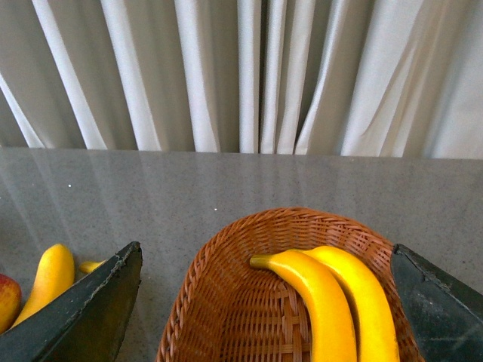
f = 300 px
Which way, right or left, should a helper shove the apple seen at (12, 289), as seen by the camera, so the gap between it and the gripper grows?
left
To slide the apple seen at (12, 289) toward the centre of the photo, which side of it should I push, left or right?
left
